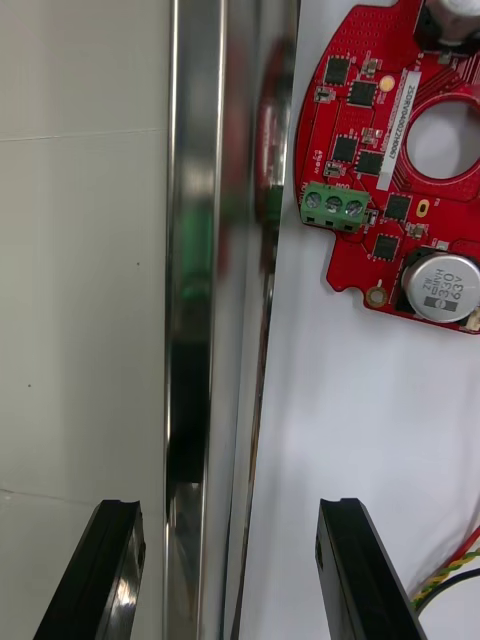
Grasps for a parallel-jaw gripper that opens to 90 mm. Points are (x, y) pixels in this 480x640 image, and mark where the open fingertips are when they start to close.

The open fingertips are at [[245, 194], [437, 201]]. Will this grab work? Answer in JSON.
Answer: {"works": false, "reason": "blocked"}

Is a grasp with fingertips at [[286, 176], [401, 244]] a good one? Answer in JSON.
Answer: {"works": false, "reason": "blocked"}

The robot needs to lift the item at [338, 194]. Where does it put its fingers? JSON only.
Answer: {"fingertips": [[313, 267], [355, 142]]}

